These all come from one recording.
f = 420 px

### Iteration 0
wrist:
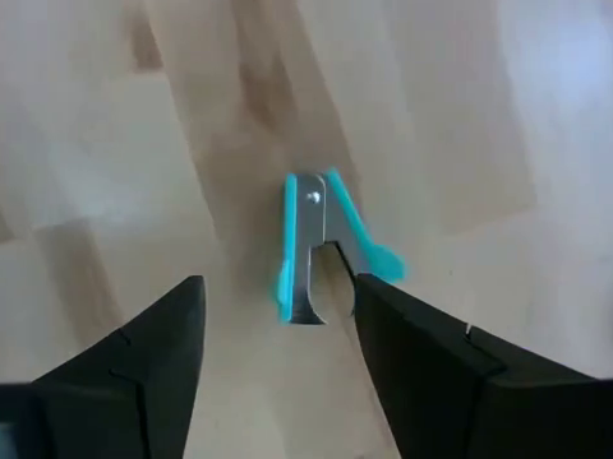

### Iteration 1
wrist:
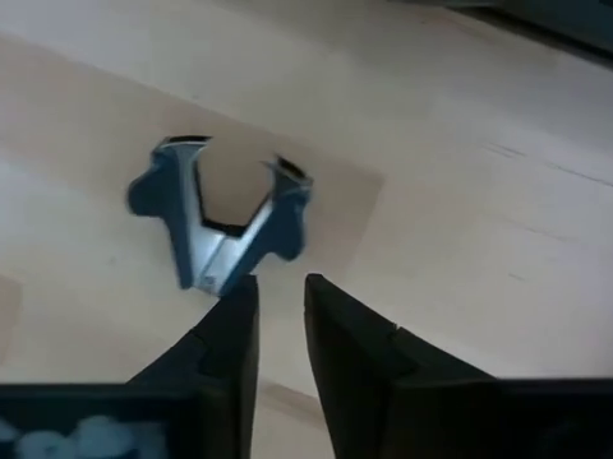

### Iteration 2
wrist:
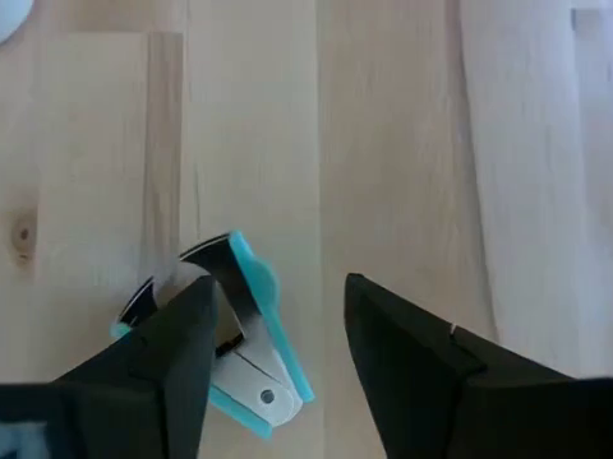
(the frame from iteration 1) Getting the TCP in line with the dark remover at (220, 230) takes two centimetres left and one centimetre up.
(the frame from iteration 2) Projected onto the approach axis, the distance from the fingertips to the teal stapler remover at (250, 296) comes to one centimetre.
